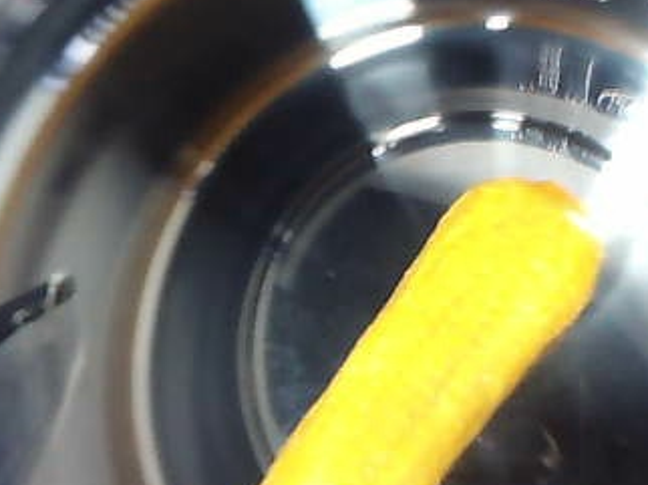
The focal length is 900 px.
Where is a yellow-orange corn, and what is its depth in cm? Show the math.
Location: (425, 401)
Edges: (342, 366), (459, 458)
Size in pixels = √((459 − 342)² + (458 − 366)²) = 149 px
Physical size ≈ 3.4 cm
Distance = focal length × physical size ÷ size in pixels = 900 × 3.4 ÷ 149 = 20.5 cm
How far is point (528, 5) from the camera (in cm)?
25.4
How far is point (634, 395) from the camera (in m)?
0.27
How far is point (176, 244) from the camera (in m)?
0.25
